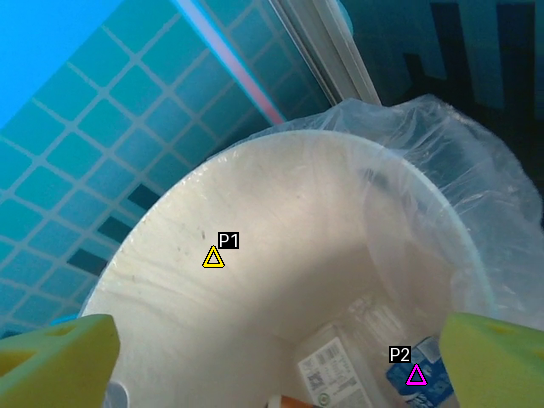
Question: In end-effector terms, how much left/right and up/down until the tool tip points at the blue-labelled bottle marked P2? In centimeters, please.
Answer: Right: 13.6 centimeters and down: 21.2 centimeters

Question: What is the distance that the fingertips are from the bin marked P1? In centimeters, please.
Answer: About 21.1 centimeters

